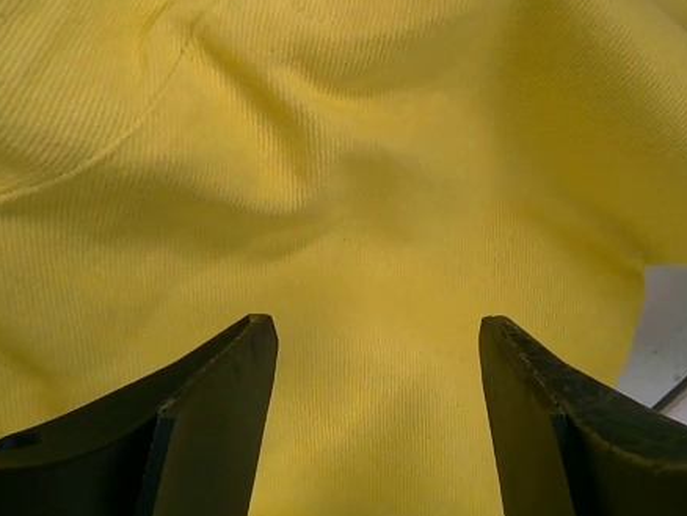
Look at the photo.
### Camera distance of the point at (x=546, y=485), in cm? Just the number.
8.4

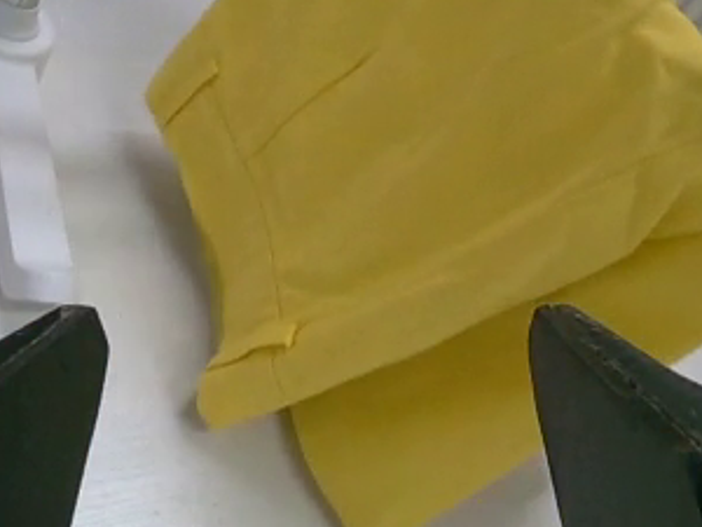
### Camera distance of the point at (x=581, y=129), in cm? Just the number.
35.6

